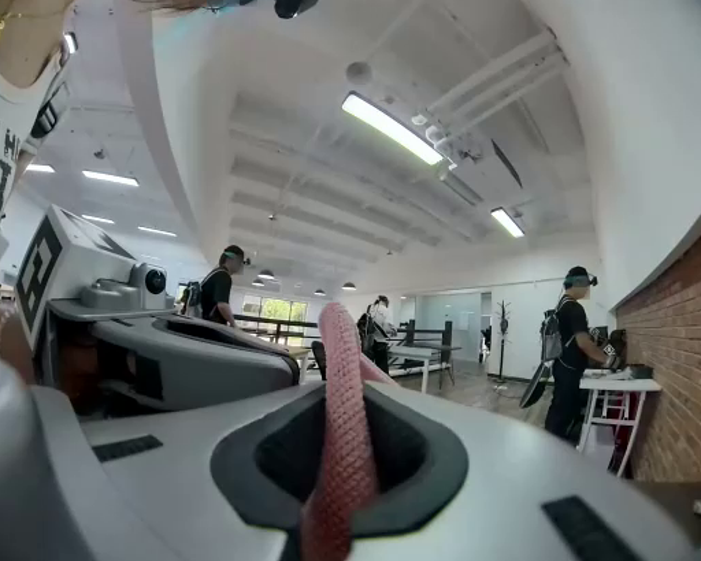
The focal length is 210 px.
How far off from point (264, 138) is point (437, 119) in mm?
2281

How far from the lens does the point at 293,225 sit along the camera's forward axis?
16.105 ft

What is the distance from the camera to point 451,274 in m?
5.35

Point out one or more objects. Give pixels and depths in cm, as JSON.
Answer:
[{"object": "cloth", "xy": [341, 422], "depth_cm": 7.4}]

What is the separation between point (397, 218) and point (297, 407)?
5.15m

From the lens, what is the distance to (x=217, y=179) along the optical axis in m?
2.65

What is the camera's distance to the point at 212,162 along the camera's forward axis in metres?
2.19

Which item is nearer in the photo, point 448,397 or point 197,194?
point 197,194

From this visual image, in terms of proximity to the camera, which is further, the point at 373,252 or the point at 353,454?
the point at 373,252

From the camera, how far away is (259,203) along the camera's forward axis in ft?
13.35

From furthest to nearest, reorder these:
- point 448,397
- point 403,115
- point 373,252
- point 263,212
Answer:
point 373,252 → point 263,212 → point 448,397 → point 403,115

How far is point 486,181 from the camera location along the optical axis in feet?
7.10

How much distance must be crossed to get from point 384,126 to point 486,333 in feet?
18.06

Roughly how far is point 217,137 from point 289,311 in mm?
4132

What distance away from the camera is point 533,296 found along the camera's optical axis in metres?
3.63

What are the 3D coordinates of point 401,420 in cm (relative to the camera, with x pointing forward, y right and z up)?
(6.3, 1.8, -5.0)

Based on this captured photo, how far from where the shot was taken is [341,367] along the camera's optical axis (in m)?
0.10

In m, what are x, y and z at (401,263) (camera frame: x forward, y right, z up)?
(5.771, 1.482, 0.492)
